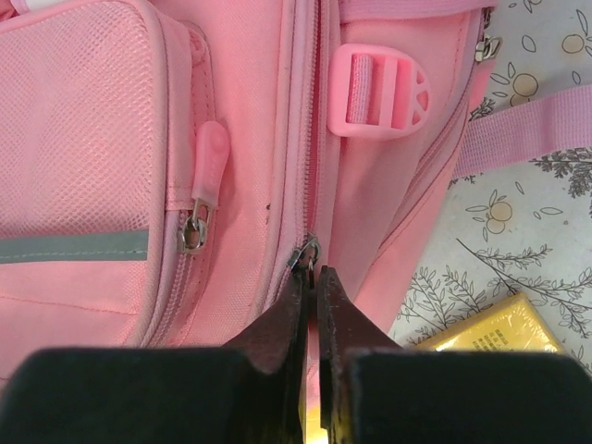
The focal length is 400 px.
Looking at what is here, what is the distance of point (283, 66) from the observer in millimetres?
131

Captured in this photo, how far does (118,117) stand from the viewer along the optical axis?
13.7cm

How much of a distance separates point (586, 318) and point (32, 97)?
0.260 m

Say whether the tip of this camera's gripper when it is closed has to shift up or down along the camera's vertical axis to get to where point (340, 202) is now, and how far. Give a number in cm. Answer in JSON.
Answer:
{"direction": "up", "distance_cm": 2.7}

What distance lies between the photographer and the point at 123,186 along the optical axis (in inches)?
5.45

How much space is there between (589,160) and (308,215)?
0.448 ft

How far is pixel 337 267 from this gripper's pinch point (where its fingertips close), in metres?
0.011

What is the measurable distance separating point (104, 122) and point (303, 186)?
0.072 metres

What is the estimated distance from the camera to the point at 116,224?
0.142m

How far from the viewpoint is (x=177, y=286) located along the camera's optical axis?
0.139m

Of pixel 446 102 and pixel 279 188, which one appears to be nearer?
pixel 279 188

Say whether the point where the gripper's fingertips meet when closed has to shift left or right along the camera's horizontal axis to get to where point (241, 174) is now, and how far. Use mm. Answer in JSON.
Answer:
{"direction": "left", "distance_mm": 26}

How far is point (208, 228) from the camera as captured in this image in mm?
141

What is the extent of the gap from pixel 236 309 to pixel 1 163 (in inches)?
4.38

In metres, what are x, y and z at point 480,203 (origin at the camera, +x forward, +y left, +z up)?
(0.195, -0.092, 0.009)

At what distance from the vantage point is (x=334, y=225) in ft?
0.481

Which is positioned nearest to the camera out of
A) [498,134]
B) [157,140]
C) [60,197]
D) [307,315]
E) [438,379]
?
[438,379]

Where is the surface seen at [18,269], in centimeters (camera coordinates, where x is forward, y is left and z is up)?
(15.2, 10.3, -1.8)

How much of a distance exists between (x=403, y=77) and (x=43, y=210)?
14.1 centimetres

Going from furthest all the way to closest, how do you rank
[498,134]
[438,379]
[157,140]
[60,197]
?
[498,134] → [60,197] → [157,140] → [438,379]

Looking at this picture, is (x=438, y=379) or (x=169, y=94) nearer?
(x=438, y=379)

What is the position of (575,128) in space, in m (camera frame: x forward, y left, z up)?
(0.170, -0.124, 0.042)

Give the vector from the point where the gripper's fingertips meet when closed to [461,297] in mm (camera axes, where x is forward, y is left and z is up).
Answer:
(58, -81, -20)

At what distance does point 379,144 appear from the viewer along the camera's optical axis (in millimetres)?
146

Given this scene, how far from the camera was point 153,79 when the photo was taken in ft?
0.426

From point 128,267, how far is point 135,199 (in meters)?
0.023

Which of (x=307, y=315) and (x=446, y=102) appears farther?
(x=446, y=102)
